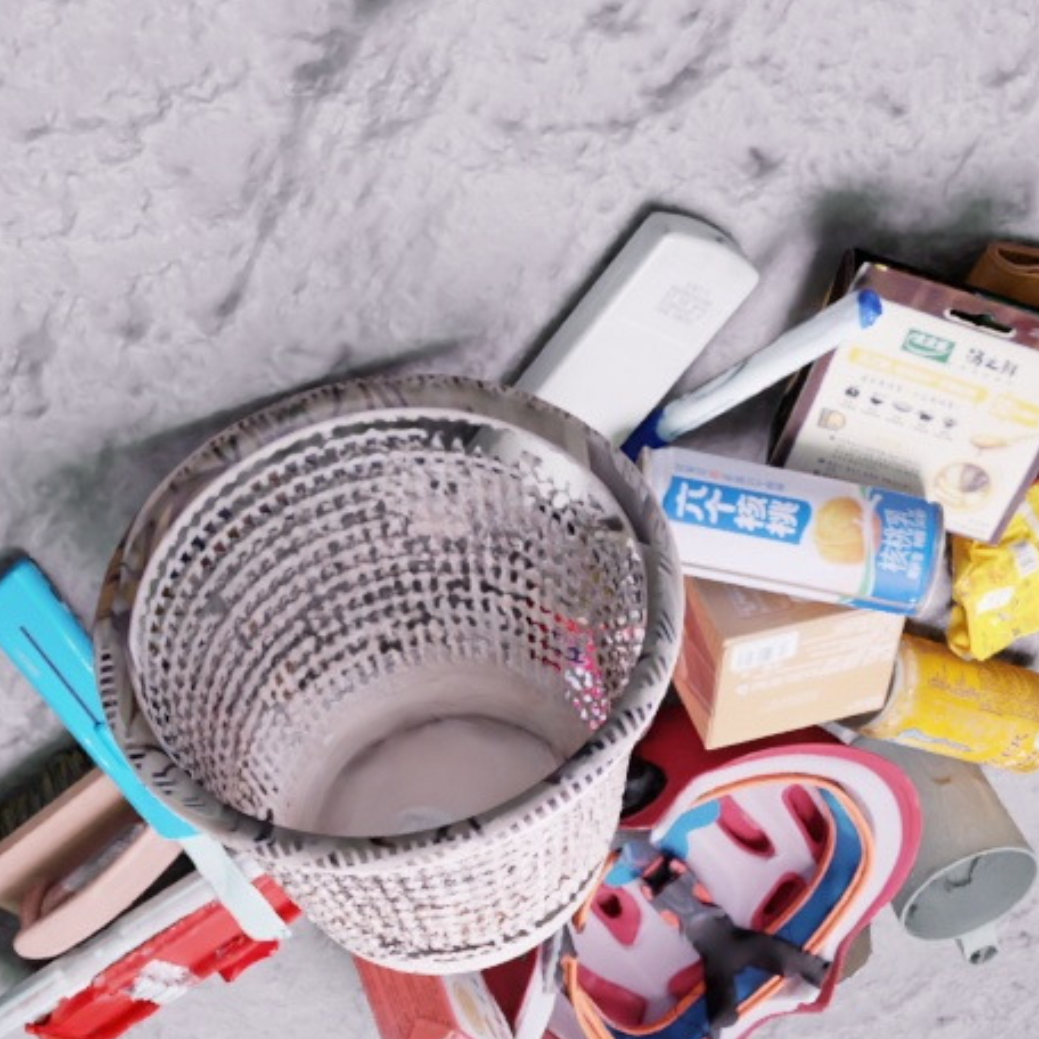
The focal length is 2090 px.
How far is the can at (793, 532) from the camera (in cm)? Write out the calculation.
Edges: (647, 483), (945, 543)
True span parallel to the image plane ≈ 13.2 cm
Span in pixels = √((945 − 647)² + (543 − 483)²) = 304 px
Distance from the camera = focal length × true span ÷ span in pixels = 2090 × 13.2 ÷ 304 = 90.8 cm
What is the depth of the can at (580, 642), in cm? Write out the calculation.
Edges: (591, 527), (591, 733)
True span parallel to the image plane ≈ 9.7 cm
Span in pixels = 733 − 527 = 206 px
Distance from the camera = focal length × true span ÷ span in pixels = 2090 × 9.7 ÷ 206 = 98.4 cm
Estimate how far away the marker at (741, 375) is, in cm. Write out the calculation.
Edges: (623, 451), (879, 298)
True span parallel to the image plane ≈ 12.7 cm
Span in pixels = √((879 − 623)² + (451 − 298)²) = 298 px
Distance from the camera = focal length × true span ÷ span in pixels = 2090 × 12.7 ÷ 298 = 89.1 cm
